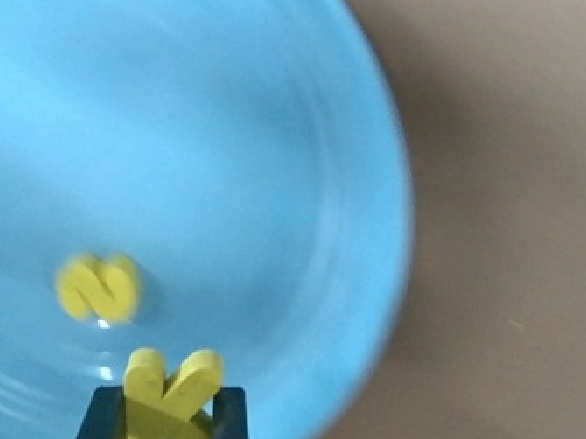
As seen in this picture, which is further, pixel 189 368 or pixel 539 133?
pixel 539 133

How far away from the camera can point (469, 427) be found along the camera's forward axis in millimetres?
224

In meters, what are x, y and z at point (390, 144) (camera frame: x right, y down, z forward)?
(0.023, -0.018, 0.163)

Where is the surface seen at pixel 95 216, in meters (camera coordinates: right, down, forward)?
(-0.060, -0.001, 0.201)

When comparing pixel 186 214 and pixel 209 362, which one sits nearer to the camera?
pixel 209 362

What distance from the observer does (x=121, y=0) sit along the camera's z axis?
0.176 meters

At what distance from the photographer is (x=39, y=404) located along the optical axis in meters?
0.223

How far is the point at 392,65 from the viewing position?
18.3cm

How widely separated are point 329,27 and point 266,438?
0.391ft

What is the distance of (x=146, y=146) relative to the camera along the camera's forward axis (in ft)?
0.629

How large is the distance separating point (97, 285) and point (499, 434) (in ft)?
0.435

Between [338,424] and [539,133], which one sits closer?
[539,133]

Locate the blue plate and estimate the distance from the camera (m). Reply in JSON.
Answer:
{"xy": [30, 56], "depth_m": 0.184}

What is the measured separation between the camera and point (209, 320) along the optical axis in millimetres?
210

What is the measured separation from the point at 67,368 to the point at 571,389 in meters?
0.156

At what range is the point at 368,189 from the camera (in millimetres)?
176

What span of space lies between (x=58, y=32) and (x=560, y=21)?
13.3 centimetres

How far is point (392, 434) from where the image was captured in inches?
8.95
